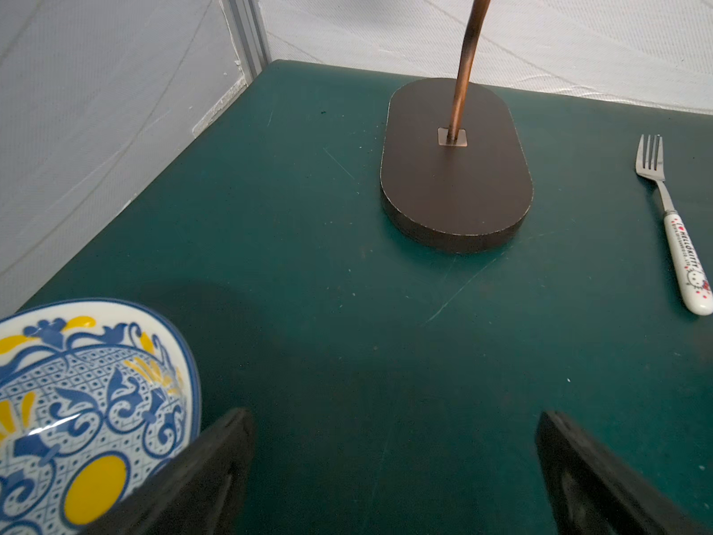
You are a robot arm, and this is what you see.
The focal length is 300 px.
forward distance from the jaw tips along the approach axis to the fork at (678, 240) ... 5.6 inches
hand lateral shift for the blue-and-yellow dish at (65, 394) ... 6.0 inches left
the fork at (678, 240) left or right of hand ... right
